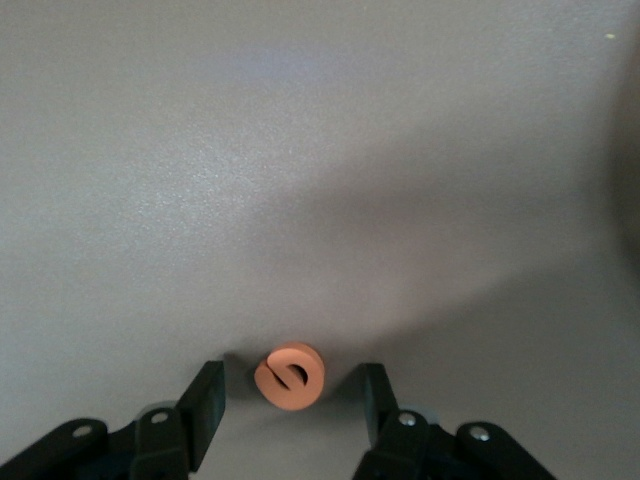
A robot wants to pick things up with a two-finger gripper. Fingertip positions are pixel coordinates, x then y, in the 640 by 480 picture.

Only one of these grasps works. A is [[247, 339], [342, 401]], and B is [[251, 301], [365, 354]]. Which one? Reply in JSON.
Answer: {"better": "A", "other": "slips"}

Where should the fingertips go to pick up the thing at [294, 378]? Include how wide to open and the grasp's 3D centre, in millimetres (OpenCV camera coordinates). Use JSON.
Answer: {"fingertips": [[234, 351], [349, 394]], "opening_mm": 50, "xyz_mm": [-12, 53, 156]}

